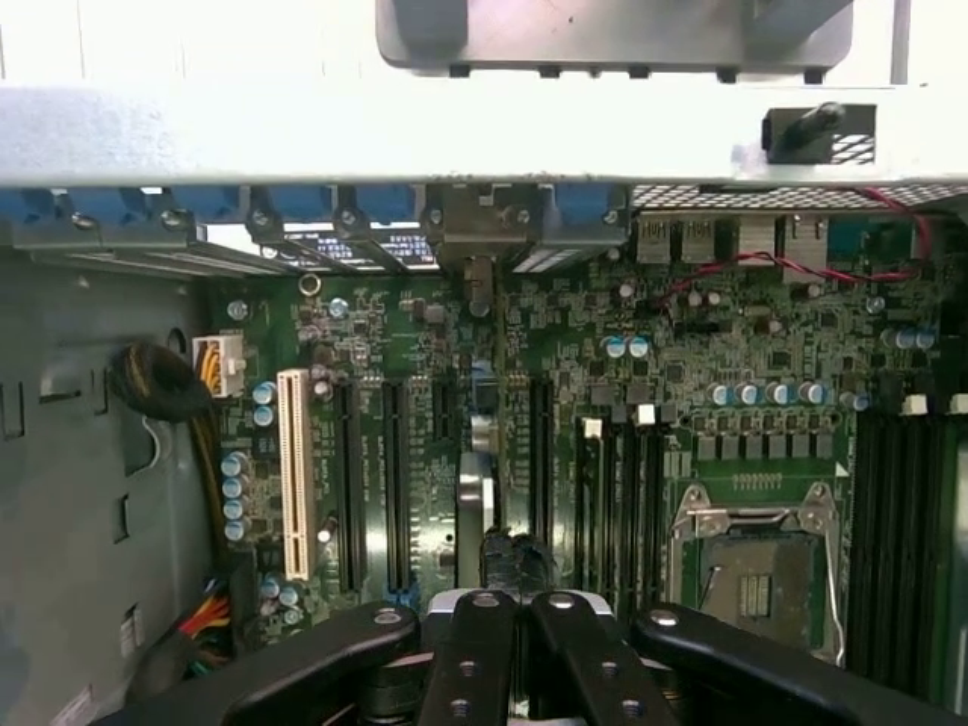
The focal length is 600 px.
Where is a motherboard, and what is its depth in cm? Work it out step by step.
Location: (660, 427)
Endpoints: (222, 430), (857, 454)
Size in the image = sqrt((857 - 222)^2 + (454 - 430)^2) = 635 px
Actual size: about 27.5 cm
Depth = focal length * actual size / size in the image = 600 * 27.5 / 635 = 26.0 cm
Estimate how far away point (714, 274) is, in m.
0.249
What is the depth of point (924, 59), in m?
0.266
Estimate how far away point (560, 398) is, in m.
0.253
